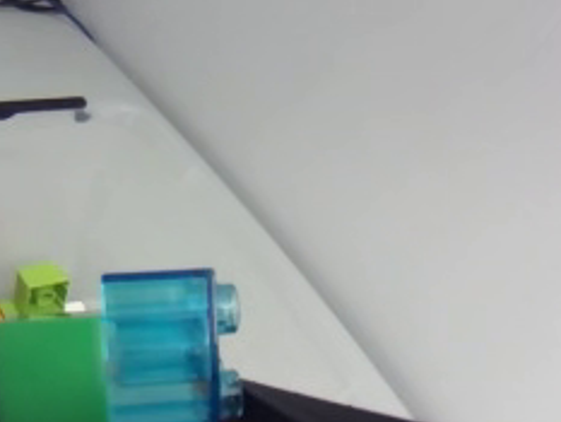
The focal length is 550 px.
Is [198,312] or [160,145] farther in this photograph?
[160,145]

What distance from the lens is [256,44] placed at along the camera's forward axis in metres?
0.587

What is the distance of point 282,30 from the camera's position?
559mm

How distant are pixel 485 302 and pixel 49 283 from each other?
1.180 feet

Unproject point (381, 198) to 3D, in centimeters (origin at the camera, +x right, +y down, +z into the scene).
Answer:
(9.7, -1.2, 51.9)

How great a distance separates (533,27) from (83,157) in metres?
0.357

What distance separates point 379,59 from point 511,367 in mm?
297

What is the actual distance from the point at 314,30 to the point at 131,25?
0.316 m

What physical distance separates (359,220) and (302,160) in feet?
0.296

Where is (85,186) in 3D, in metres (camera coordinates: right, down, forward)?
(-0.121, -0.016, 0.328)

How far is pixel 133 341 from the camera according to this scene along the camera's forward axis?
10.4 cm

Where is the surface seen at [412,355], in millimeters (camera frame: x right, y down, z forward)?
(135, 136, 516)

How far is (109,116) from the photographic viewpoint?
1.009 ft

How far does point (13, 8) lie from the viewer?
0.754 metres

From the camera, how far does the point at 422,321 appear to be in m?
0.505

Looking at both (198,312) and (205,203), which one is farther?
(205,203)

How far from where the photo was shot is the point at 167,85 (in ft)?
2.279

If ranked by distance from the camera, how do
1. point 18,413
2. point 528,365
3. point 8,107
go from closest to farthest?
point 18,413
point 8,107
point 528,365

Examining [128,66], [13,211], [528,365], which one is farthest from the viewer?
[128,66]

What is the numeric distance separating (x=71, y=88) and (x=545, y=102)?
21.28 inches

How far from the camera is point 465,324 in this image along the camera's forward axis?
18.70 inches

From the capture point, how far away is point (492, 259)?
45.2 cm

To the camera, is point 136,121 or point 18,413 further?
point 136,121
